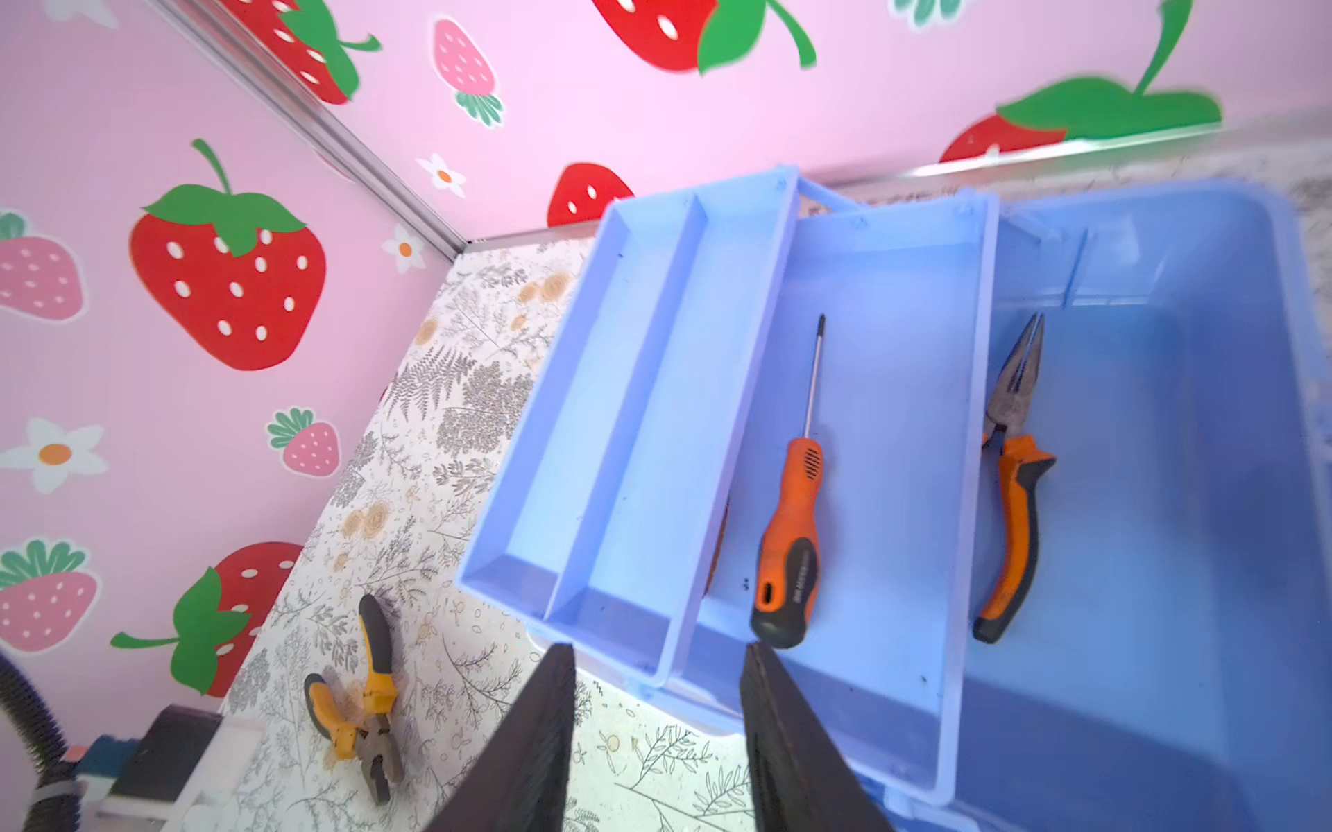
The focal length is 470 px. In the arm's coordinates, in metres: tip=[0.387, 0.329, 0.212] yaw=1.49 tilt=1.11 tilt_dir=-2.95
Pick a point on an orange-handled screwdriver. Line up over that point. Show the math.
Orange-handled screwdriver: at (789, 518)
Where the gripper would land: (836, 701)
Gap right in the picture ~ 0.010 m (as if seen from straight overhead; perspective puts the point's pixel left of the landing spot)
Gap up in the picture ~ 0.061 m
Picture right, in the arm's axes = (cos(yaw), sin(yaw)) = (cos(1.49), sin(1.49)) = (0.081, 0.997)
Picture up, in the arm's axes = (-sin(yaw), cos(yaw)) = (-0.997, 0.081)
Move = gap right * picture right + gap up * picture up = 0.010 * (0.081, 0.997) + 0.061 * (-0.997, 0.081) = (-0.060, 0.015) m
Goal = tip + move = (0.387, 0.329) + (-0.060, 0.015) = (0.327, 0.344) m
Distance to move = sqrt((-0.060)**2 + 0.015**2) = 0.062 m
Lined up before moving (within 0.02 m)? 0.062 >= 0.02, so no
